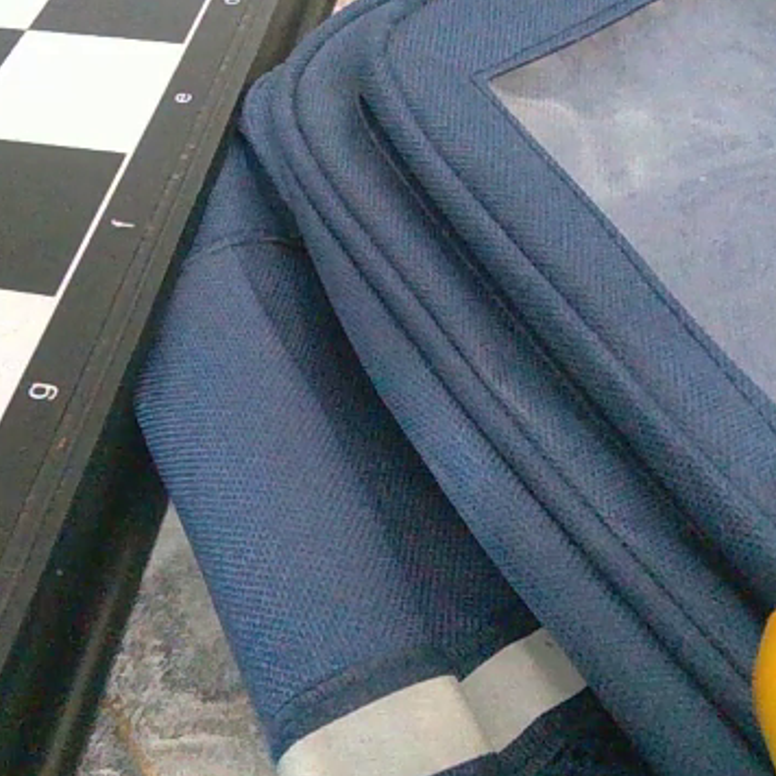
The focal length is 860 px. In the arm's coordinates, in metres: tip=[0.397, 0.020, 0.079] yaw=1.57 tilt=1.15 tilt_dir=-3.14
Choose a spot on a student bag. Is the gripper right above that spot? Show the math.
Student bag: pixel (648, 256)
Going straight down, the gripper lands at: (324, 716)
Error right in the picture ≈ 0.053 m
Error up in the picture ≈ 0.067 m
Picture right, in the arm's axes = (cos(yaw), sin(yaw)) = (cos(1.57), sin(1.57)) = (0.001, 1.000)
Picture up, in the arm's axes = (-sin(yaw), cos(yaw)) = (-1.000, 0.001)
Move = error right · picture right + error up · picture up = 0.053 · (0.001, 1.000) + 0.067 · (-1.000, 0.001) = (-0.067, 0.053) m
Goal = tip + move = (0.397, 0.020) + (-0.067, 0.053) = (0.330, 0.073) m
Length of the move = √((-0.067)² + 0.053²) = 0.085 m
Lined up (within 0.02 m)? 0.085 ≥ 0.02, so no
